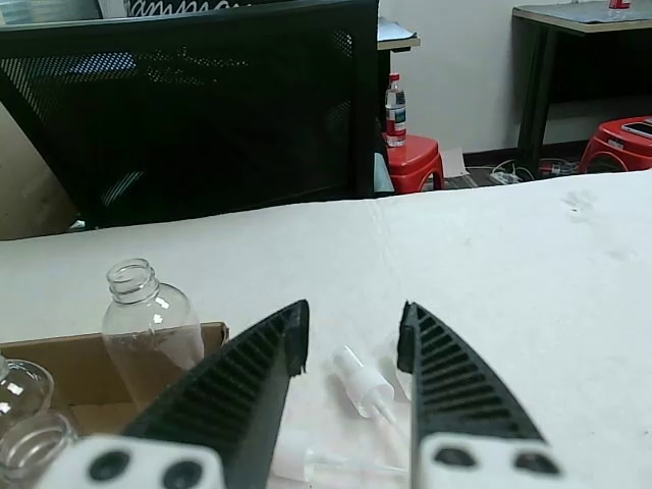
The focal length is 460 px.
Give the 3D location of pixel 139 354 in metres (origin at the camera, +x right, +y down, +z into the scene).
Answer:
(-0.080, 0.050, 0.204)

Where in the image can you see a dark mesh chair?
[205, 113]

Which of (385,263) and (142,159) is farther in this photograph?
(142,159)

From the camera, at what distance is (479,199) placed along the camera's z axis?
1.472 ft

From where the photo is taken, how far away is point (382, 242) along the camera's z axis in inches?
15.81

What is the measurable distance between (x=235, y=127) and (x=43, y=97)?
0.214 meters

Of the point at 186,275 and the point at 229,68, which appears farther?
the point at 229,68

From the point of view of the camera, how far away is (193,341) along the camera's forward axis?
218mm

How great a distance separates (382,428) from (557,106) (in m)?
1.622

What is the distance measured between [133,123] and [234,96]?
0.125m

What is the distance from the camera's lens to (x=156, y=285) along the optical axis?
0.684 feet

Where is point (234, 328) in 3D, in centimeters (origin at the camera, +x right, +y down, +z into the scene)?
(-6.1, 6.3, 32.9)

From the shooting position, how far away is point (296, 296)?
352 millimetres

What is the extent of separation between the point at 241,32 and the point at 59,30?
0.183 m

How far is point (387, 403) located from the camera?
10.14 inches

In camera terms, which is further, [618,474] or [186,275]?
[186,275]

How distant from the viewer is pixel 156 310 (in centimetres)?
20.6

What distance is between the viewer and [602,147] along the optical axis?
1267 mm
